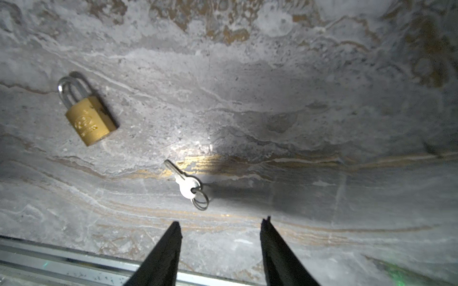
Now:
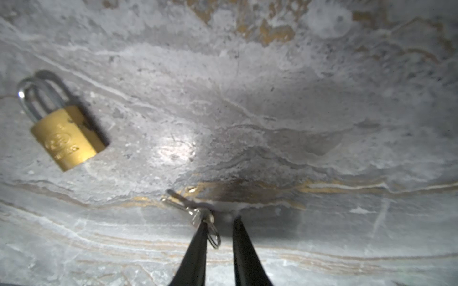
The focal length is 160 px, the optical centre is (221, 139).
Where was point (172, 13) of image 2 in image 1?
[160, 25]
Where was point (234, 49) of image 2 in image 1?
[206, 49]
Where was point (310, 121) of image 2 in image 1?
[269, 104]
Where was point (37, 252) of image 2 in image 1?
[68, 217]
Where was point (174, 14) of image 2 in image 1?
[162, 26]
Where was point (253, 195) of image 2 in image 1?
[229, 168]
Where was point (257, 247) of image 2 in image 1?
[237, 216]
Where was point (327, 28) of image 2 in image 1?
[274, 29]
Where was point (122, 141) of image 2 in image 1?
[128, 123]
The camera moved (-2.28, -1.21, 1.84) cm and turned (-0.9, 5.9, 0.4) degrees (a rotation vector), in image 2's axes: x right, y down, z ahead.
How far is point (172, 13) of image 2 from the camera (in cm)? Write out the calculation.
In image 1: (160, 25)
Lens distortion: small, but non-square pixels can throw off triangulation
Depth ≈ 6.4 cm
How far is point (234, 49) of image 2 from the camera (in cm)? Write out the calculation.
In image 1: (206, 49)
Lens distortion: small, but non-square pixels can throw off triangulation
Depth ≈ 6.5 cm
